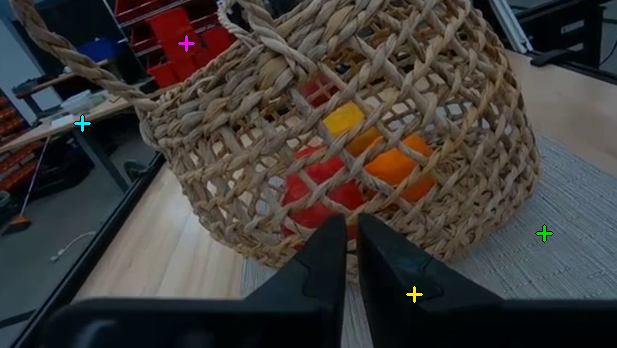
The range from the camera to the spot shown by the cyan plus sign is 2.289 m.
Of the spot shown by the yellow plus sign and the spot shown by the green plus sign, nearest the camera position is the spot shown by the yellow plus sign.
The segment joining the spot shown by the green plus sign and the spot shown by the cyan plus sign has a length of 2.596 m.
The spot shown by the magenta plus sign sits 2.200 m from the camera.
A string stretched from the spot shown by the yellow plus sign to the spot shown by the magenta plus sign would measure 2.410 m.
